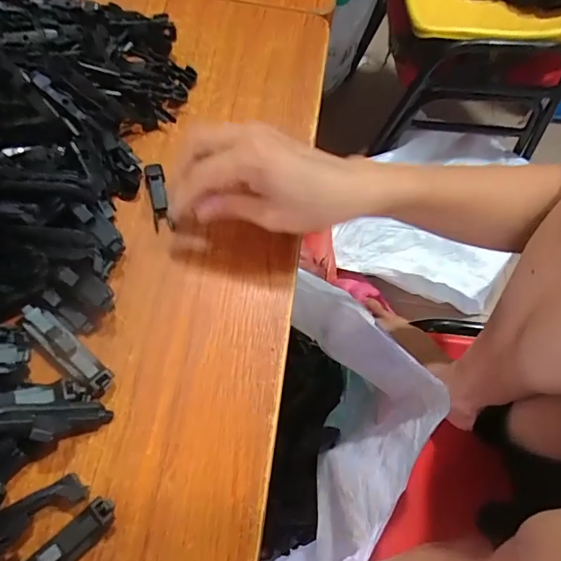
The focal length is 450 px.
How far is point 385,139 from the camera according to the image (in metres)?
0.913

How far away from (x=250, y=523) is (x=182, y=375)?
0.098m

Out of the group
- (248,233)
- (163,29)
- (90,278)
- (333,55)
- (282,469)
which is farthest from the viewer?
(333,55)

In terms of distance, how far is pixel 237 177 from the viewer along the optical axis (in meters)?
0.276

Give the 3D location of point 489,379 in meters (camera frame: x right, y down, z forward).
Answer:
(0.174, 0.082, 0.375)

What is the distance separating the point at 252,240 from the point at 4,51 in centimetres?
22.1

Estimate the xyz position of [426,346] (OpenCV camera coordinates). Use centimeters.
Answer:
(15.9, 7.2, 49.0)

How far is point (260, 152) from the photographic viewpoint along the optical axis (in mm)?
268

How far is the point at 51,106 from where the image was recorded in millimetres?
321

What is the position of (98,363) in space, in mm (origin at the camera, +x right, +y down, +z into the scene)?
(-117, 53, 288)

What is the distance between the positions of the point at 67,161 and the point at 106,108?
0.052 meters

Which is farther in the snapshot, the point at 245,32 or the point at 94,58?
the point at 245,32

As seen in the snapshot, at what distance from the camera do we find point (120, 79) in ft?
1.147

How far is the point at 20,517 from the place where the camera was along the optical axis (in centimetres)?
24.2

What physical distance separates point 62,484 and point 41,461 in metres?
0.029

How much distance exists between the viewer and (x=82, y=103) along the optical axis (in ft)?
1.084

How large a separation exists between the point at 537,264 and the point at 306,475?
413 millimetres

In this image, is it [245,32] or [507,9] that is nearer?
[245,32]

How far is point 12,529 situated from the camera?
23.6 cm

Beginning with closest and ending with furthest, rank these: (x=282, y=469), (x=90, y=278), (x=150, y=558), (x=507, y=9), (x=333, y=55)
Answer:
(x=150, y=558)
(x=90, y=278)
(x=282, y=469)
(x=507, y=9)
(x=333, y=55)

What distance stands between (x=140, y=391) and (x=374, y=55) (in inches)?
48.12

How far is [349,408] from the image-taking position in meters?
0.593

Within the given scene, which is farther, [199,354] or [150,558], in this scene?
[199,354]
